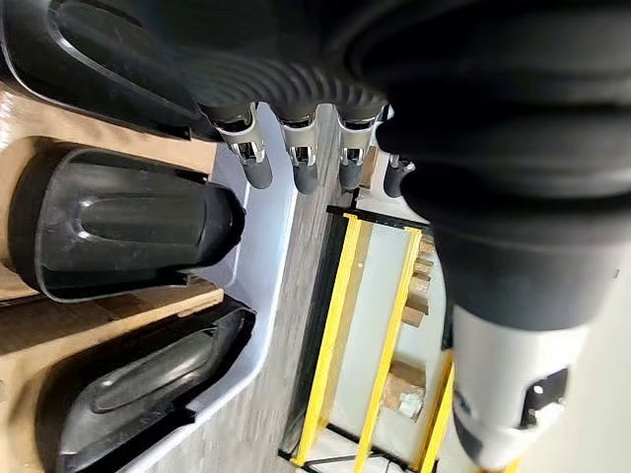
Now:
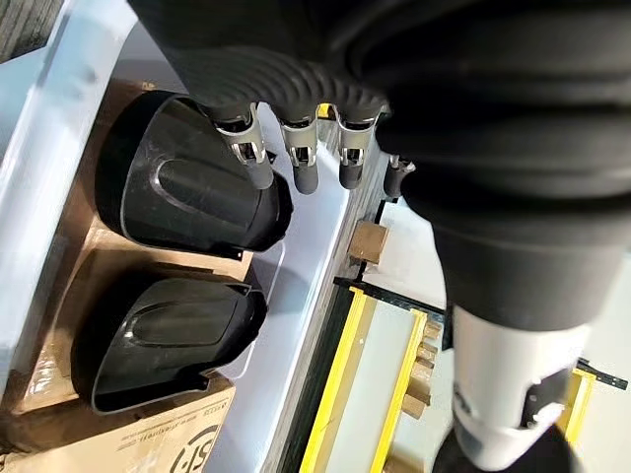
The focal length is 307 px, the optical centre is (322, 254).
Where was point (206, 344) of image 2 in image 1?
[181, 246]
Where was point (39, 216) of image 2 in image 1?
out of view
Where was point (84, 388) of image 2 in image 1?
[35, 281]
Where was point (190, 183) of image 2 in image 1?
[110, 37]
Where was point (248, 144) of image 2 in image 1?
on the gripper
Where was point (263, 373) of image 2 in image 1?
[252, 280]
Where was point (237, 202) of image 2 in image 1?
[180, 72]
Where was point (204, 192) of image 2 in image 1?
[132, 52]
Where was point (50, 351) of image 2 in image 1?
out of view
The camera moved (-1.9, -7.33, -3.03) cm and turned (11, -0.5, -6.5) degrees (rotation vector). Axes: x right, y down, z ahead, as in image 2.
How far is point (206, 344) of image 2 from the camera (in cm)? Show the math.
In image 1: (181, 246)
Lens distortion: small
Without the rotation = (181, 246) rotated by (-11, 0.5, 6.5) degrees = (182, 289)
Parallax in y = 289 − 344 = -55 px
Pixels from centre = 289 − 254 = 35 px
Depth = (focal length × move down − pixels from centre × move ahead) / parallax = (307 × (-7.33) − 35 × (-3.03)) / (-55) = (-2250.31 − (-106.05)) / (-55) = -2144.26 / (-55) = 39.0 cm
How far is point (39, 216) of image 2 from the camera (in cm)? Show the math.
In image 1: out of view, so can't triangulate
Estimated depth ≈ 16.5 cm
